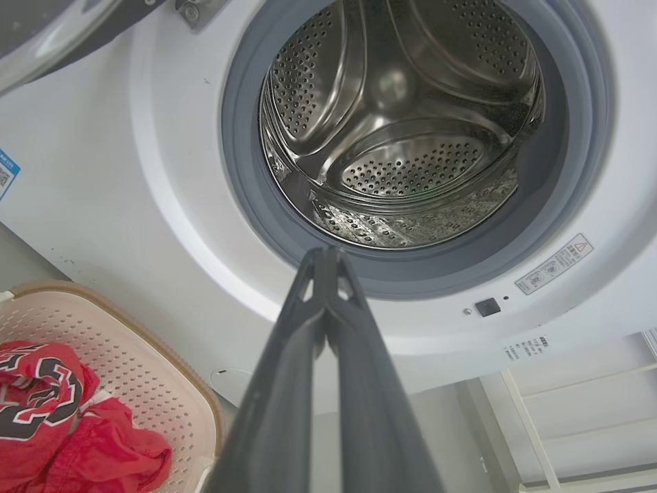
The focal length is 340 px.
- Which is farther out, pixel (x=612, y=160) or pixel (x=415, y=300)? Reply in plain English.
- Between pixel (x=415, y=300) and pixel (x=612, y=160), the one that lies farther from the camera is pixel (x=415, y=300).
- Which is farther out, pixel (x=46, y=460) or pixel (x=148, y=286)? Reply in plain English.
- Between pixel (x=148, y=286) and pixel (x=46, y=460), the one that lies farther from the camera is pixel (x=148, y=286).
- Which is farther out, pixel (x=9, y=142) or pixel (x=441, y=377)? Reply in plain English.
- Between pixel (x=441, y=377) and pixel (x=9, y=142), the one that lies farther from the camera is pixel (x=441, y=377).
